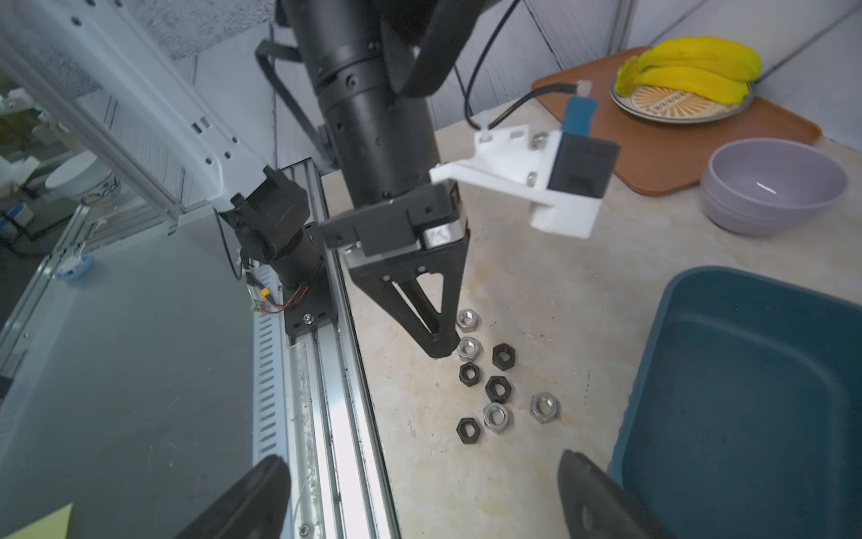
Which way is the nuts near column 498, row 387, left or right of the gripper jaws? right
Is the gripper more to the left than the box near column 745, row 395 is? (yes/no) yes
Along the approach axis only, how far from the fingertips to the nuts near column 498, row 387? 7.0 inches
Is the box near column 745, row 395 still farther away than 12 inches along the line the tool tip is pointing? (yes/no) no
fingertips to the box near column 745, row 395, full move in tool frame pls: right by 11.1 inches, down by 4.4 inches and forward by 5.5 inches
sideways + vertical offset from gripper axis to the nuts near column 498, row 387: right by 2.9 inches and down by 5.5 inches
